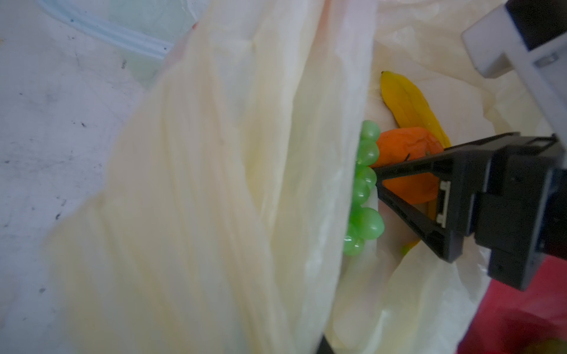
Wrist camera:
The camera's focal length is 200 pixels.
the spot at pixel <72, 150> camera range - 12.7 cm
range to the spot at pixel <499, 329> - 19.4 cm
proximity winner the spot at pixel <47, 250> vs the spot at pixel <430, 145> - the spot at pixel <47, 250>
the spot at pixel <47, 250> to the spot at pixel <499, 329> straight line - 36.8 cm
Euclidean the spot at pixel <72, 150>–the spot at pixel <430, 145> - 26.0 cm
